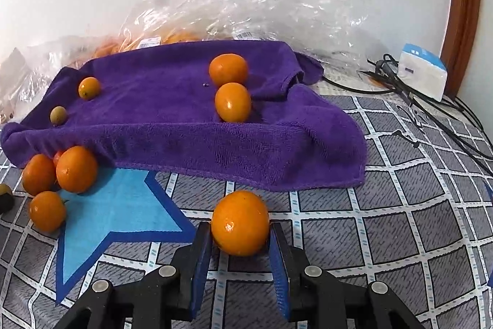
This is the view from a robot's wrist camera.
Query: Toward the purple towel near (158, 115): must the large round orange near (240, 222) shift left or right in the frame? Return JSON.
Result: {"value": "left"}
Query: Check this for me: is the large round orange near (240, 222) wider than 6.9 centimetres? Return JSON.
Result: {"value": false}
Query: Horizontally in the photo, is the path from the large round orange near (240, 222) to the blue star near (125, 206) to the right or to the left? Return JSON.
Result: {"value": "left"}
